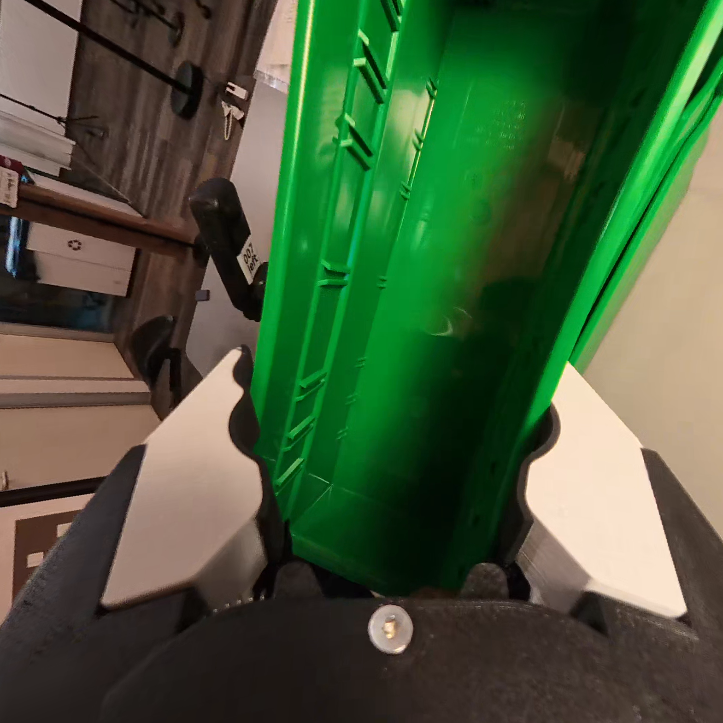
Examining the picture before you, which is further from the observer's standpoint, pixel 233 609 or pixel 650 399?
pixel 650 399

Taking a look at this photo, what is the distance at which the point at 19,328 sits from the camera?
136.37 inches

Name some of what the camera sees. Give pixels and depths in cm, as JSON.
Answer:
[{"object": "green bin", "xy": [429, 219], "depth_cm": 18.9}]

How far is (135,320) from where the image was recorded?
361.8 cm

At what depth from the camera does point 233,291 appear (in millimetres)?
362

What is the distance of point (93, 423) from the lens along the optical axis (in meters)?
2.80

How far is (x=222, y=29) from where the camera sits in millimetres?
2706

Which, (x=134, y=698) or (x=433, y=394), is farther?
(x=433, y=394)

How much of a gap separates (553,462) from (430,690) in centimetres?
5.2

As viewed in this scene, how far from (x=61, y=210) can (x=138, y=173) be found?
1702 mm

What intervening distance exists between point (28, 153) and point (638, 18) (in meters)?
7.29

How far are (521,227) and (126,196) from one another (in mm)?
4769

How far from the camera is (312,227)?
0.14m

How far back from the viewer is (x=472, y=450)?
7.52 inches

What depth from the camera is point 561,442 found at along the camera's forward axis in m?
0.08

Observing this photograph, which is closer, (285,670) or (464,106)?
(285,670)

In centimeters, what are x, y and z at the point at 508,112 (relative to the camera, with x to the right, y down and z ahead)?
(6.8, -11.3, 16.8)

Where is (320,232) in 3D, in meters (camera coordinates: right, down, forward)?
(-0.014, -0.048, 0.144)
